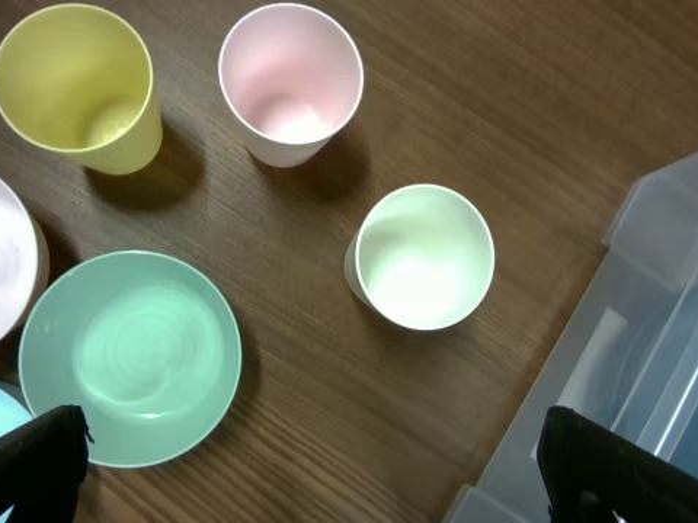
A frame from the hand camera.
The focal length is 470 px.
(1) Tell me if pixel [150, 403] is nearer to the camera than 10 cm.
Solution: no
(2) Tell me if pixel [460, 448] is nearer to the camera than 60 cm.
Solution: yes
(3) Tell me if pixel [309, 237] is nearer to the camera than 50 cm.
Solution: yes
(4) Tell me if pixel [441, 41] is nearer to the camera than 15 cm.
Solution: no
